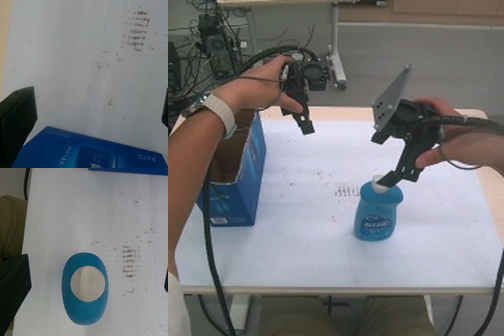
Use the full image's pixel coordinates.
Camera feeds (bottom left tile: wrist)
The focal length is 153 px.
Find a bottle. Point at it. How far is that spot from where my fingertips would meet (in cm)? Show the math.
Where the fingertips would meet: at (94, 260), depth ≈ 11.2 cm
Bottle: at (85, 315), depth ≈ 16.5 cm
Forward = object depth - fingertip depth = 16.5 - 11.2 = 5.3 cm
Right of the fingertips ≈ -0.6 cm
Down from the fingertips ≈ 6.3 cm
Distance = √(forward² + right² + down²) = √(5.3² + (-0.6)² + 6.3²) = 8.3 cm
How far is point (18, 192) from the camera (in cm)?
106.3
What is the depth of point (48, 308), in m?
0.32
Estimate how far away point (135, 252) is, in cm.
34.8
